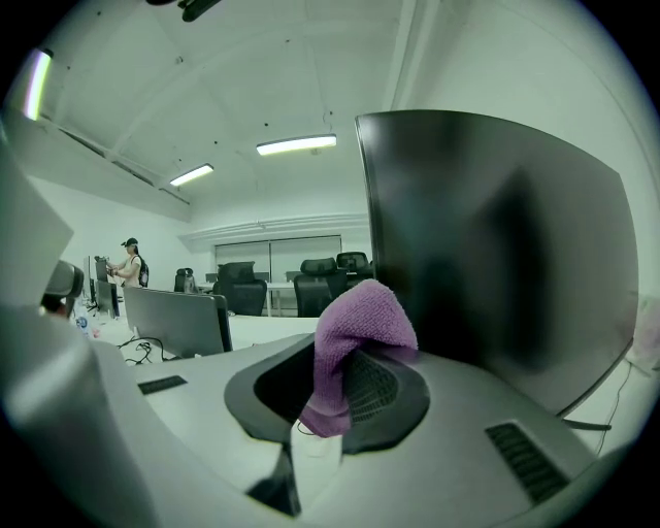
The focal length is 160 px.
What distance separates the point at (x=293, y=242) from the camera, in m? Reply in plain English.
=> The z-distance from the camera to the point at (x=293, y=242) is 3.73 m.
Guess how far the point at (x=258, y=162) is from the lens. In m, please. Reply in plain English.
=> In this image, the depth of the point at (x=258, y=162) is roughly 2.81 m.
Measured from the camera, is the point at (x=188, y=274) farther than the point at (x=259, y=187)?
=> no
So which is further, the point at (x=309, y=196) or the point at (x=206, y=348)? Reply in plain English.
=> Comparing the point at (x=206, y=348) and the point at (x=309, y=196), the more distant object is the point at (x=309, y=196).
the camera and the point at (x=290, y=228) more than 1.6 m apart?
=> yes
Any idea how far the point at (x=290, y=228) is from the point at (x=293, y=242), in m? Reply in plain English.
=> The 3D distance between the point at (x=290, y=228) and the point at (x=293, y=242) comes to 0.41 m.
